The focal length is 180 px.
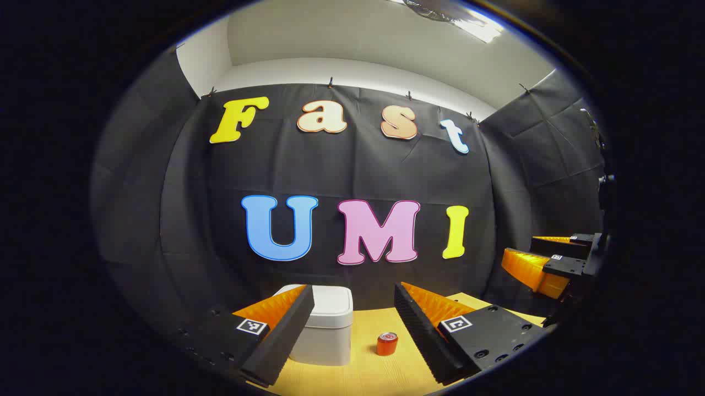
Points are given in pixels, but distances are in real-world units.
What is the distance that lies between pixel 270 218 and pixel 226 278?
0.449m

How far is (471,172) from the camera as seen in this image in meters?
0.792

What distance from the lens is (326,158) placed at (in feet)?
2.357

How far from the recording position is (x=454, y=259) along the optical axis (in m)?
0.742

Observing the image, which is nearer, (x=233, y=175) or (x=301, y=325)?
(x=301, y=325)

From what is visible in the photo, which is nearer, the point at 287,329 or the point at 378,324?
the point at 287,329

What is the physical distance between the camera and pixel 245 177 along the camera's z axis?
0.661m

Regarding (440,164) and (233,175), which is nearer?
(233,175)

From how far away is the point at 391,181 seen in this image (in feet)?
2.433

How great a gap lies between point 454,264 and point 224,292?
1.188 m

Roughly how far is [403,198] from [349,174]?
10.29 inches

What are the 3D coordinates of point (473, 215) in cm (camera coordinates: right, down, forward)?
(63.6, 7.1, 76.6)

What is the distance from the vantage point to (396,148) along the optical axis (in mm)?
766

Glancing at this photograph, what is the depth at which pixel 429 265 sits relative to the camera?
730 mm

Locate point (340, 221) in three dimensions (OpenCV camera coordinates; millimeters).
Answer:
(-47, 84, 703)

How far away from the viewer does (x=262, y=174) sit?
2.200 ft

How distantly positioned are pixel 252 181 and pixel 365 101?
723 millimetres

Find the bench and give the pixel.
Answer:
(369, 374)
